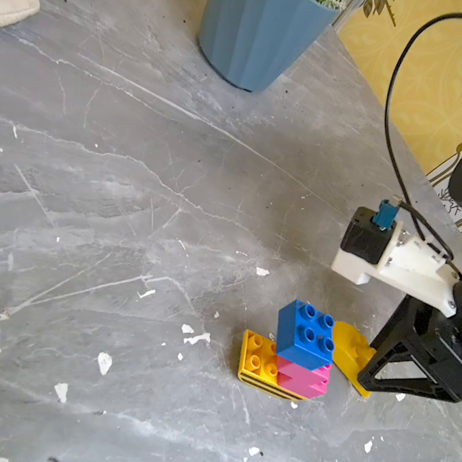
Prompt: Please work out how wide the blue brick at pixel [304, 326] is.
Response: 3 centimeters.

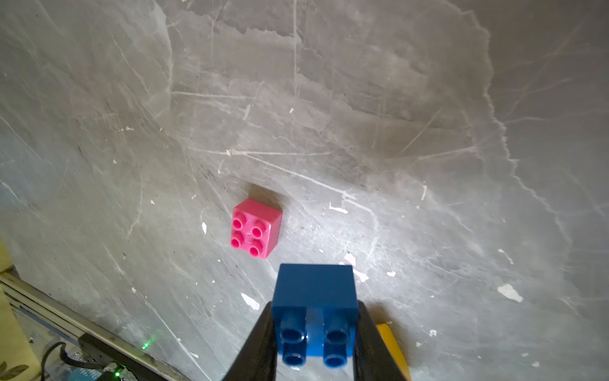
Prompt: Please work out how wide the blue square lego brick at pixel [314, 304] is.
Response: 3 centimeters.

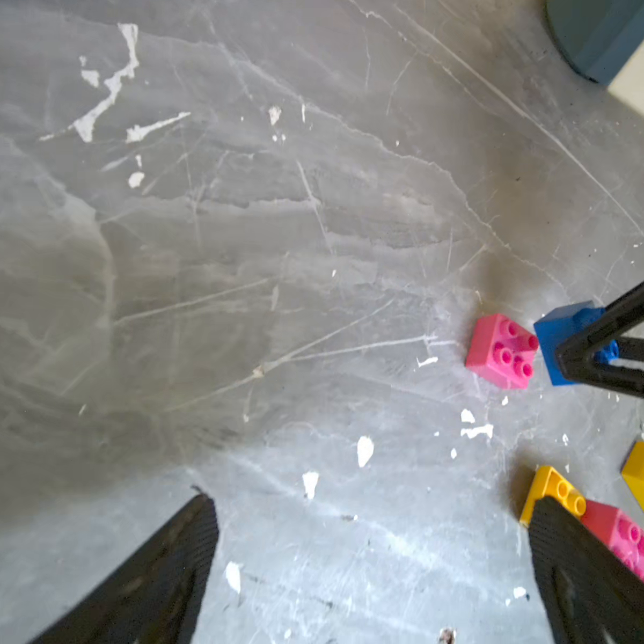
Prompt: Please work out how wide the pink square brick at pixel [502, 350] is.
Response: 4 centimeters.

